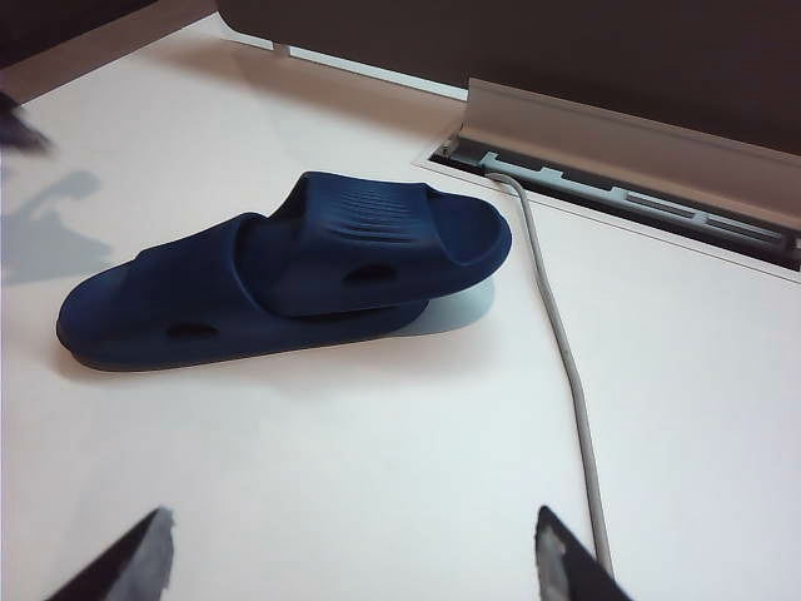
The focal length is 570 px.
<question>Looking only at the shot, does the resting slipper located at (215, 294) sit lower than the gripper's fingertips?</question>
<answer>no</answer>
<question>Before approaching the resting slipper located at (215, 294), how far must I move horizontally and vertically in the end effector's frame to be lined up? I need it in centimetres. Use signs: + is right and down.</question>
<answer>[-13, 12]</answer>
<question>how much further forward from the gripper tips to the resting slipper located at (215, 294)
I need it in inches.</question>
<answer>11</answer>
